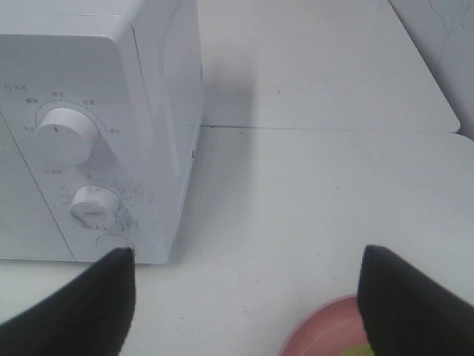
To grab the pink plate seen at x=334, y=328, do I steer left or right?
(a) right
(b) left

(a) right

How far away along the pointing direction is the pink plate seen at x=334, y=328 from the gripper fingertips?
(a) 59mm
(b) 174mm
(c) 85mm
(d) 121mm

(b) 174mm

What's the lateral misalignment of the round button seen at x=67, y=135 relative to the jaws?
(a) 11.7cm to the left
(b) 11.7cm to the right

(a) 11.7cm to the left

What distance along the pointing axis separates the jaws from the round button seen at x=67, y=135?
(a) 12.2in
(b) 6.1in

(b) 6.1in

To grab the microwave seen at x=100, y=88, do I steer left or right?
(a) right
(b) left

(b) left

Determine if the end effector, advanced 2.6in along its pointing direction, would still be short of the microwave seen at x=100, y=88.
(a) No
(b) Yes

(b) Yes

